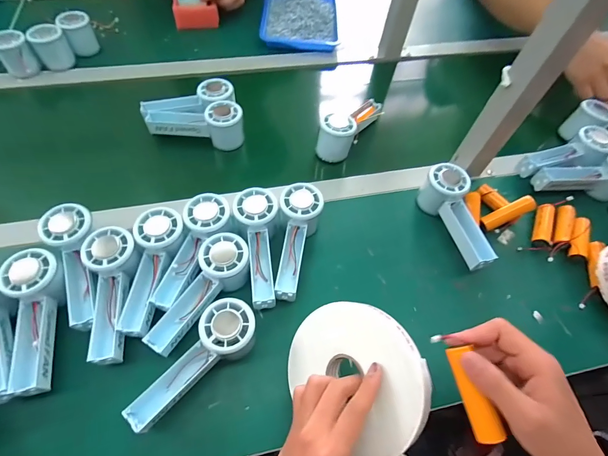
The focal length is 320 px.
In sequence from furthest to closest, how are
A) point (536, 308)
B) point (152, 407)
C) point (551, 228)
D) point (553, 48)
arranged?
point (551, 228), point (536, 308), point (553, 48), point (152, 407)

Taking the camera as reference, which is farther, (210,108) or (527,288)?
(210,108)

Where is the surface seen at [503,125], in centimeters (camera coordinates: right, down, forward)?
(27.3, -14.0, 45.2)

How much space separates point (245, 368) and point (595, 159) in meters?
0.61

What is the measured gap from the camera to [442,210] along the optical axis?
0.47 metres

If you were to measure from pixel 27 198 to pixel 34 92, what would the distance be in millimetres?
347

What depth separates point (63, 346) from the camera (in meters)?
0.36

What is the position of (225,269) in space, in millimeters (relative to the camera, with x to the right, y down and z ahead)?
(-90, 48, 363)

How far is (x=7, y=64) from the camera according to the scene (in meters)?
0.58

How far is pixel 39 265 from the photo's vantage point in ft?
1.16

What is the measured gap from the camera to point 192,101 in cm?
54.1

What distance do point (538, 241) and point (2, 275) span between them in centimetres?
68.2

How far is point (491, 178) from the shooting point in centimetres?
55.6

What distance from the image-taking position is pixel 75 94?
2.147 ft

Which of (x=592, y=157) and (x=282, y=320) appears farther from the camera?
(x=592, y=157)

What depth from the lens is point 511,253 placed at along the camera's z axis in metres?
0.47

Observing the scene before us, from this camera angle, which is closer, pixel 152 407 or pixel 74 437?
pixel 152 407

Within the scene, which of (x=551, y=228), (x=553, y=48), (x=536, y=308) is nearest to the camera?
(x=553, y=48)

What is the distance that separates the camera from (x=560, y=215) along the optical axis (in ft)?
1.61

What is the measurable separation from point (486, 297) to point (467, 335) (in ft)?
0.64

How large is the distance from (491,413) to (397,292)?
0.19m

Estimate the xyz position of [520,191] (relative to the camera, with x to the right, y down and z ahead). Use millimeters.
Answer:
(351, -59, 534)

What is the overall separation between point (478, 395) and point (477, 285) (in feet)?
0.70
